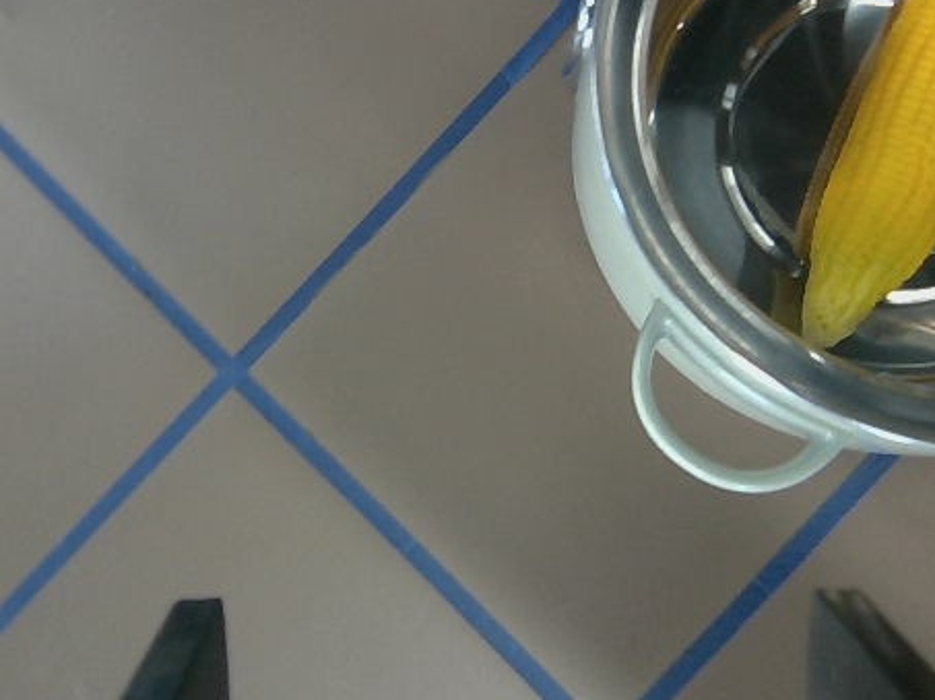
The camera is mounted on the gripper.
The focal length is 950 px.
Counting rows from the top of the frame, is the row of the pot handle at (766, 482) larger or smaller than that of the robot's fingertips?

The row number is smaller for the pot handle at (766, 482).

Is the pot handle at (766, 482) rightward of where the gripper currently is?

Yes.

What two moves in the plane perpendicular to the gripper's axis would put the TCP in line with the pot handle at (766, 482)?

Go 0.096 metres right and 0.026 metres down.

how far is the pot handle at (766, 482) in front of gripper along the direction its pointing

Around 0.149 metres forward.

